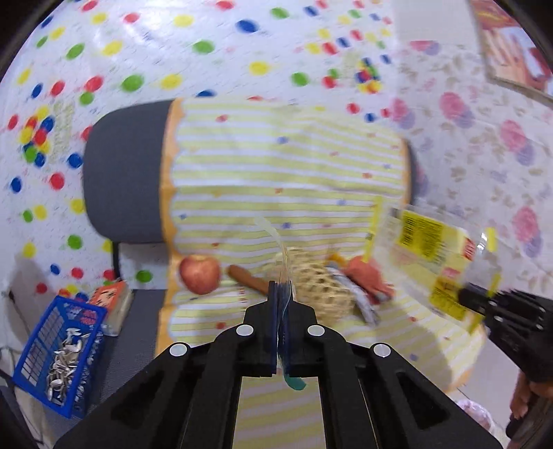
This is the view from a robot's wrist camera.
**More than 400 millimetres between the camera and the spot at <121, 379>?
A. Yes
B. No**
B

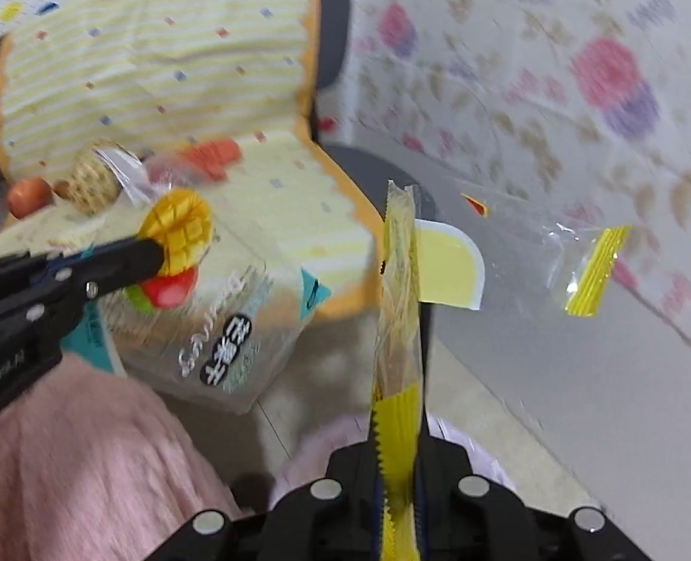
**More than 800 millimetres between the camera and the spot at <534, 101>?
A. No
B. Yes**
A

